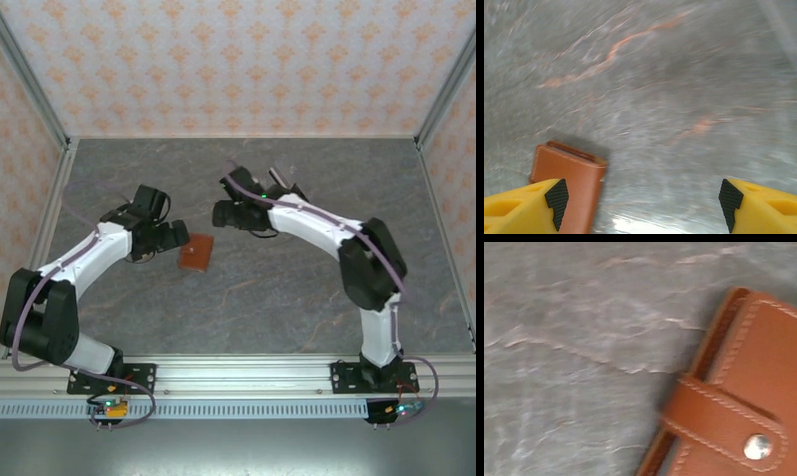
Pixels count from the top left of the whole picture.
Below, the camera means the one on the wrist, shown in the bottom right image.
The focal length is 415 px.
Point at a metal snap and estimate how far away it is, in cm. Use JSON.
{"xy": [757, 449], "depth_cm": 15.2}
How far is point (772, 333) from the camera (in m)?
0.153
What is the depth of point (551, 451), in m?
0.162
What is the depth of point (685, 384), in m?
0.155
